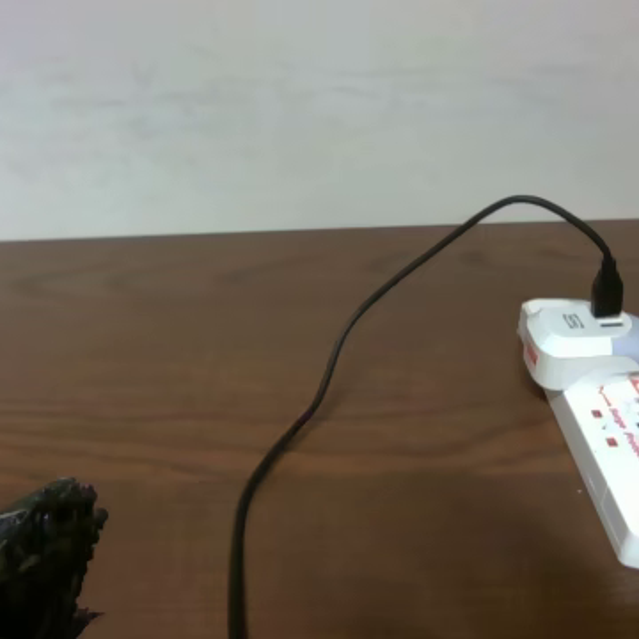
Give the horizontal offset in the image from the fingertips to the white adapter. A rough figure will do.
14 cm right.
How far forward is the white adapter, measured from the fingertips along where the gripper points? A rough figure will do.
18 cm.
